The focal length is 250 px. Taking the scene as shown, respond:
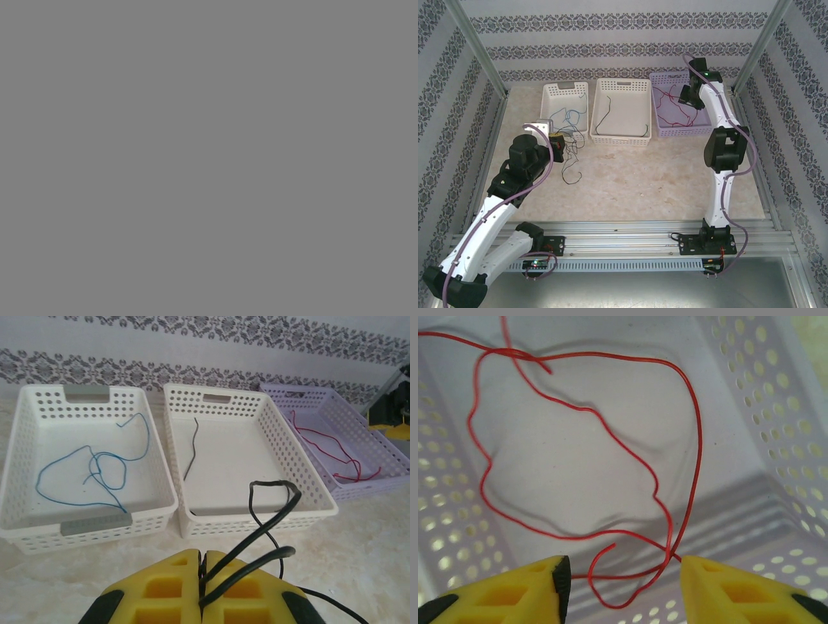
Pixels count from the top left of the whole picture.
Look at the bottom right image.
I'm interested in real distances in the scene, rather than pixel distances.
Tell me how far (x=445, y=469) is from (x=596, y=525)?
131 mm

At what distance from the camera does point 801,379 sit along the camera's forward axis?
0.429 feet

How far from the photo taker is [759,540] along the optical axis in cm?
21.1

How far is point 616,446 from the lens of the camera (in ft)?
0.721

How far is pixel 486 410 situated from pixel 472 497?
79 mm

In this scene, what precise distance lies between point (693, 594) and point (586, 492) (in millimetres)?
158

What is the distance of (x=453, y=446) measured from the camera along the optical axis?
220mm

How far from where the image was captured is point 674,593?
212 millimetres

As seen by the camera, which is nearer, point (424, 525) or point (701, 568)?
point (701, 568)

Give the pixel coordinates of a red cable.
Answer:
[700, 444]

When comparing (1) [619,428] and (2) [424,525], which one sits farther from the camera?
(1) [619,428]

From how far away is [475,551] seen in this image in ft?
0.634

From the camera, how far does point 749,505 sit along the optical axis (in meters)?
0.211

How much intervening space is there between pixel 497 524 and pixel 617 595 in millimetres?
126

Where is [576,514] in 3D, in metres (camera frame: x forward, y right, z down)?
(0.225, -0.042, 0.037)

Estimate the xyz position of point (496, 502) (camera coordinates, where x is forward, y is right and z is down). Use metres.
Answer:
(0.231, -0.117, 0.027)

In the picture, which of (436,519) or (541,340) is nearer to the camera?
(436,519)

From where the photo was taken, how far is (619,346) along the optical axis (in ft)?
0.710
